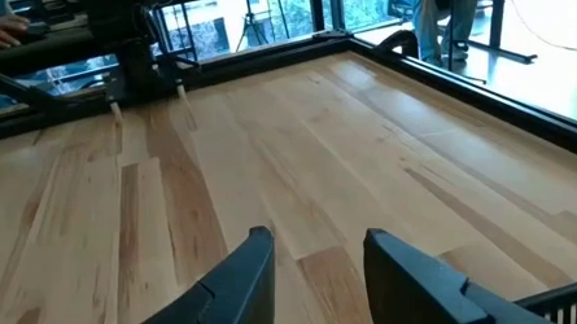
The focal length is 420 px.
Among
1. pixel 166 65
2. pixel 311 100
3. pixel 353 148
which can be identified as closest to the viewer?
pixel 353 148

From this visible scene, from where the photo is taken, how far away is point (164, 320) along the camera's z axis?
0.197ft

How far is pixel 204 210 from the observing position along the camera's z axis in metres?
0.392

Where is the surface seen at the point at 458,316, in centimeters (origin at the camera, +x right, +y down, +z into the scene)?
(2.5, 2.3, 6.2)

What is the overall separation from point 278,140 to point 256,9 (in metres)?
3.103

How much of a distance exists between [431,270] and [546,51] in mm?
3566

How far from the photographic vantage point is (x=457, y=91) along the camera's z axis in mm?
523

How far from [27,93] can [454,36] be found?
2.840 m

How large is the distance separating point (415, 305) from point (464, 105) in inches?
18.69

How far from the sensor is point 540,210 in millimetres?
322

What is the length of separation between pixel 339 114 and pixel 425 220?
9.16 inches

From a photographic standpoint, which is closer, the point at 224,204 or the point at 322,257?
the point at 322,257

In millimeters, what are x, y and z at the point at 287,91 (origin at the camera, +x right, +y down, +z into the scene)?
(-2, -106, 637)

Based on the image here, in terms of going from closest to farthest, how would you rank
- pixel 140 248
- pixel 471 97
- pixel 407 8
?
pixel 140 248 → pixel 471 97 → pixel 407 8

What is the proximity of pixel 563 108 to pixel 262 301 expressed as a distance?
2.683 meters

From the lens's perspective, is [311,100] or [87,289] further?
[311,100]

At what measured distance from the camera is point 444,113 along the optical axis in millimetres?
491

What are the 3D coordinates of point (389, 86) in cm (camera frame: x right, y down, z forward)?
(14.1, -10.6, 59.0)

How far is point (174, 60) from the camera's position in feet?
2.284

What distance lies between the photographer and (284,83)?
2.193 ft

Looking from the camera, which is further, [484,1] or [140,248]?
[484,1]

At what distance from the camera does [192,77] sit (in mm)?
715

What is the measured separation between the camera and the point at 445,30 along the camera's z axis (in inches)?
113.24
